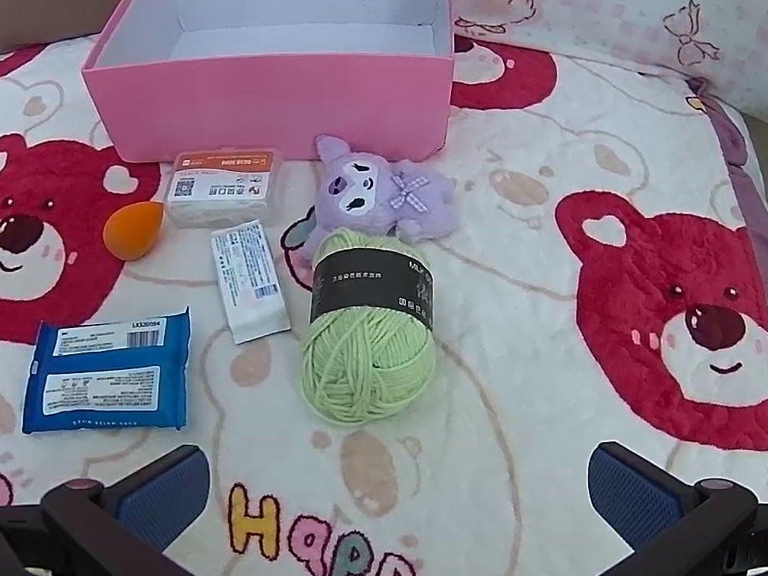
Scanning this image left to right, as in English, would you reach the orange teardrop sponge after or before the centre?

before

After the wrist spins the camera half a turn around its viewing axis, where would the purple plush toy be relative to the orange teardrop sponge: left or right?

left

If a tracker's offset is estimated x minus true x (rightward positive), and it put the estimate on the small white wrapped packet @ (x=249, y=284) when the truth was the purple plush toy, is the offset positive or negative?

negative

